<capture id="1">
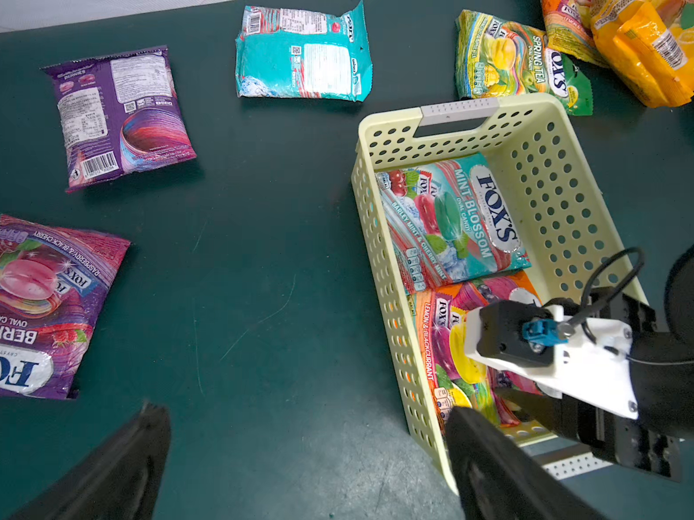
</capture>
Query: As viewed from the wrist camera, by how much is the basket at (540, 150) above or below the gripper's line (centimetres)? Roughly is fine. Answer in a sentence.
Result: Nudge it 4 cm up.
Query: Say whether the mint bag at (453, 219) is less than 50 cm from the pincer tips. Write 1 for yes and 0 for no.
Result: 1
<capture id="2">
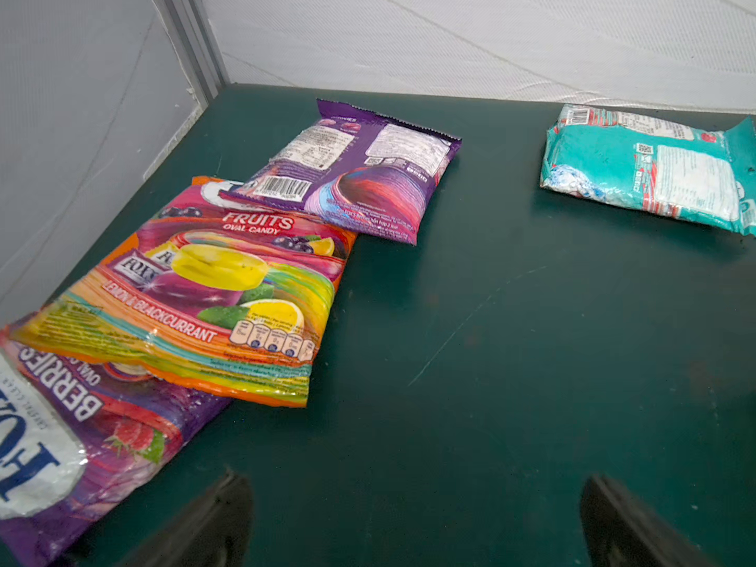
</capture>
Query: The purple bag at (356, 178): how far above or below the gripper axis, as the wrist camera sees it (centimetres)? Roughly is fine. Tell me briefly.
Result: Roughly 5 cm up.
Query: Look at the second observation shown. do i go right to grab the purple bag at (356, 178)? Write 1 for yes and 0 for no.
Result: 0
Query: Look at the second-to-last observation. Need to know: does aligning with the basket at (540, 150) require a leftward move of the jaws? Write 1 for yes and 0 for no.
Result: 0
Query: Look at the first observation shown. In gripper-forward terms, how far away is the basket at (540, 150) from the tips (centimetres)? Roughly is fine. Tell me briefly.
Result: Roughly 26 cm.
